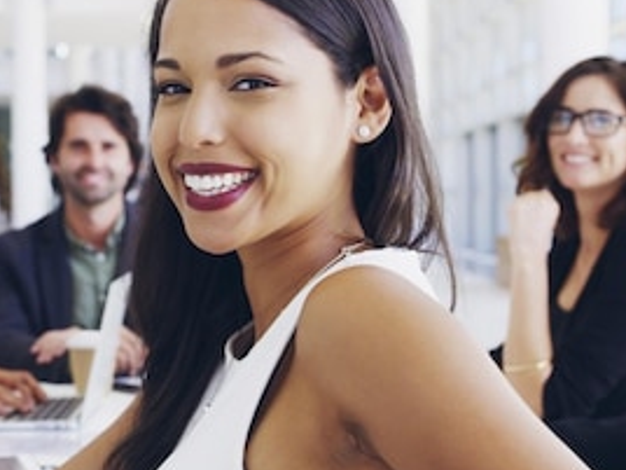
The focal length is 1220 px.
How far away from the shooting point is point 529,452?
0.88 m

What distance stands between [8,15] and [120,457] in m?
17.4

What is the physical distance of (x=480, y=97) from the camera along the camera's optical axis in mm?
18012

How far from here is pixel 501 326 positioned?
8.90 metres

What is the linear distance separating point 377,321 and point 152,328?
498mm

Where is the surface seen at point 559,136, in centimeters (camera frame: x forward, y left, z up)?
(296, -59, 23)

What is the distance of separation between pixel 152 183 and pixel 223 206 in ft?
0.86

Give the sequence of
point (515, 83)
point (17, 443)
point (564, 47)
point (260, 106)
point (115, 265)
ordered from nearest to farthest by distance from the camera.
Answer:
point (260, 106) < point (17, 443) < point (115, 265) < point (564, 47) < point (515, 83)

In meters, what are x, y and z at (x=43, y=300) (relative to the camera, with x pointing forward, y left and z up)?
(3.58, 0.80, -0.19)

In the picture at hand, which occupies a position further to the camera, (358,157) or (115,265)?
(115,265)

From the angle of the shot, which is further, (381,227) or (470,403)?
(381,227)

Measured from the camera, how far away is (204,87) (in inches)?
43.0

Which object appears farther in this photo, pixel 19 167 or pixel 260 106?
pixel 19 167

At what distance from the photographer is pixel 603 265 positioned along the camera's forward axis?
277 centimetres

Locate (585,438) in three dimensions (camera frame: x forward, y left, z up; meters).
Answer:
(2.12, -0.46, -0.35)

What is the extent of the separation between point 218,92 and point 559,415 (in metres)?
1.69

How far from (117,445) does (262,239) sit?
300mm

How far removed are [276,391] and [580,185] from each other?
1984 millimetres

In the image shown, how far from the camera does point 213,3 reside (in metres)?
1.10

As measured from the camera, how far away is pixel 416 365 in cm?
90

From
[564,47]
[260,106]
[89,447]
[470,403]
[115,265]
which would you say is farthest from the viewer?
[564,47]

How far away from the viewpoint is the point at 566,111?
2940 mm

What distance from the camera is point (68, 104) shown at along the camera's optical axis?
3760mm
